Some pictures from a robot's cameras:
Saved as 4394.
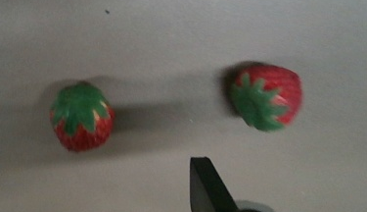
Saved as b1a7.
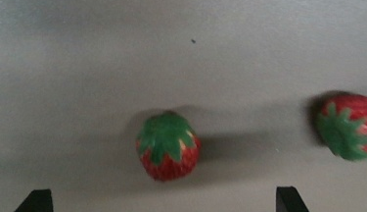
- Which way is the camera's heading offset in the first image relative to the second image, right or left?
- right
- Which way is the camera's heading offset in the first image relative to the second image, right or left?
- right
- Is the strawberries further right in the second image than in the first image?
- yes
